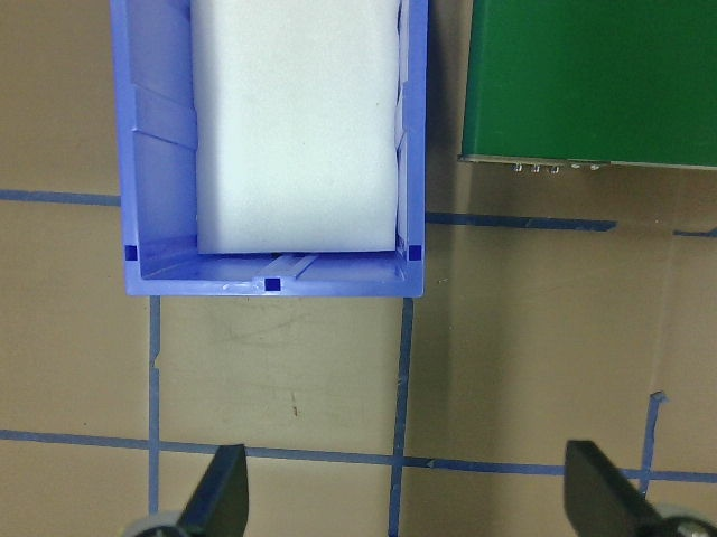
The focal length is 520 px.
What depth does the camera see the surface at (173,378) at?
51 centimeters
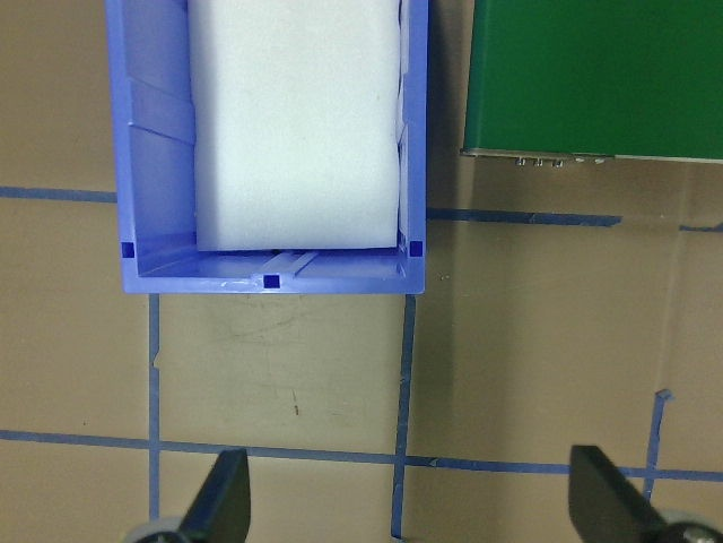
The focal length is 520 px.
What depth does the camera see the surface at (429,354) at?
50 centimeters
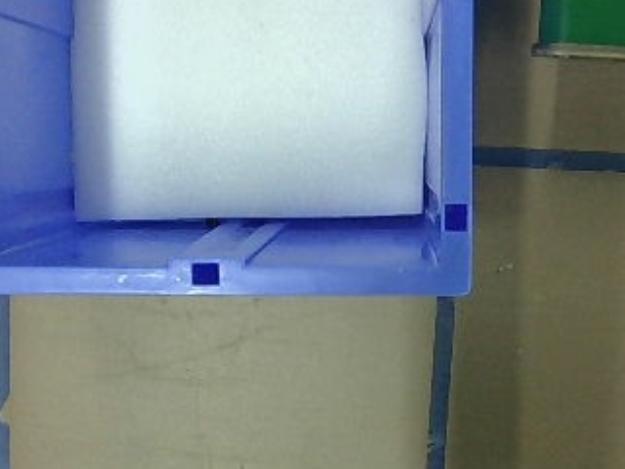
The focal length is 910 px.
What depth does the camera see the surface at (22,201) at?
41 centimeters
